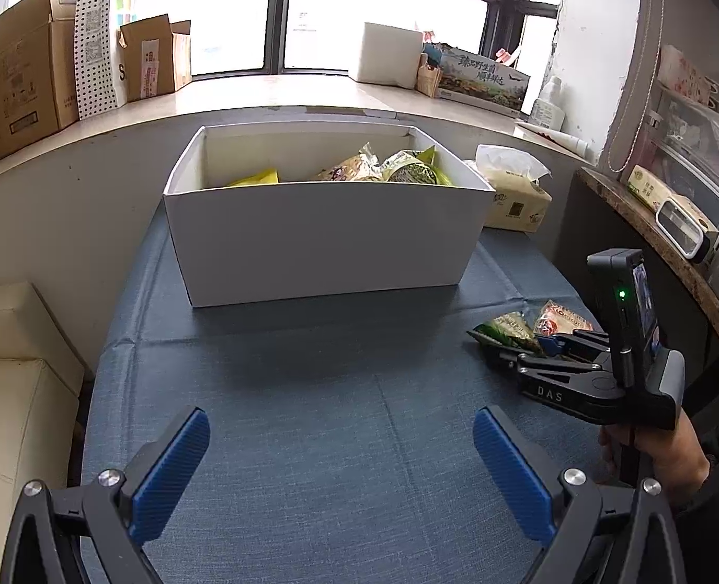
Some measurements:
Which has more distance from the camera: the spot at pixel column 204, row 264 or the spot at pixel column 427, row 469?

spot at pixel column 204, row 264

The spot at pixel column 196, row 540 and the spot at pixel column 427, row 469: distance? I need it in centimetres. Just the number.

16.8

Could you check which is nearer to the camera, the spot at pixel column 122, row 206 or the spot at pixel column 263, row 82?

spot at pixel column 122, row 206

What is the depth value of the spot at pixel column 243, row 255? I need it in centimetres. Just the number.

25.3

